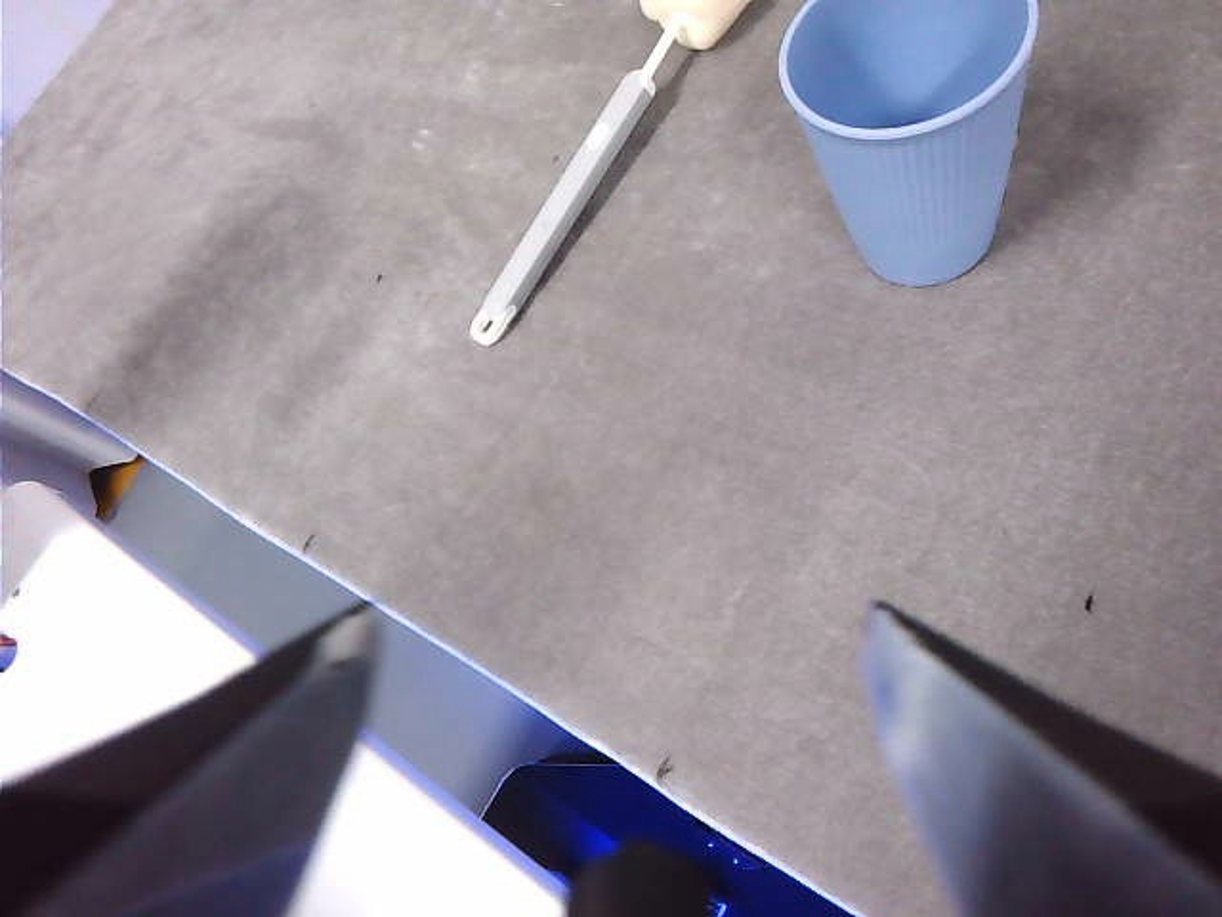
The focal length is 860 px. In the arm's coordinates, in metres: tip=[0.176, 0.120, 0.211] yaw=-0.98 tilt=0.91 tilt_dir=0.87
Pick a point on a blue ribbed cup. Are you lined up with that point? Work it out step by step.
Blue ribbed cup: at (902, 86)
Spot straight below the gripper: (810, 791)
Offset right in the image: about 0.068 m
Offset up in the image: about 0.249 m
Image right, in the arm's axes = (cos(yaw), sin(yaw)) = (cos(-0.98), sin(-0.98)) = (0.557, -0.830)
Image up, in the arm's axes = (-sin(yaw), cos(yaw)) = (0.830, 0.557)
Move = offset right * image right + offset up * image up = 0.068 * (0.557, -0.830) + 0.249 * (0.830, 0.557) = (0.245, 0.082) m
Goal = tip + move = (0.176, 0.120) + (0.245, 0.082) = (0.421, 0.202) m
Distance to move = sqrt(0.245^2 + 0.082^2) = 0.258 m
Lined up (within 0.02 m)? 0.258 >= 0.02, so no
